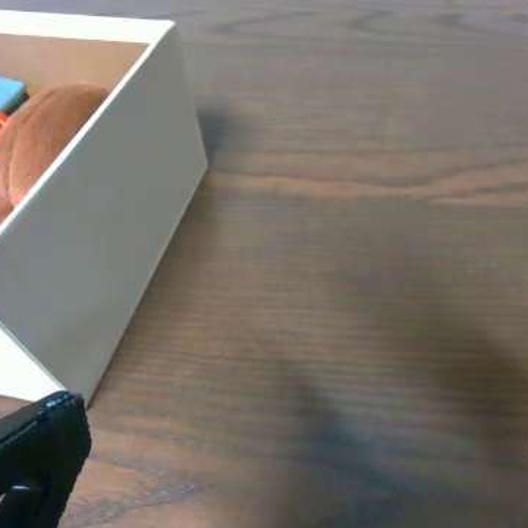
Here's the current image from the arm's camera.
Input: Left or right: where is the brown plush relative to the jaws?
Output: left
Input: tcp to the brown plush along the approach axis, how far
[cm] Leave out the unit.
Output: 15.6
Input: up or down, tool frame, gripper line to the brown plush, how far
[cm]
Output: up 3.7
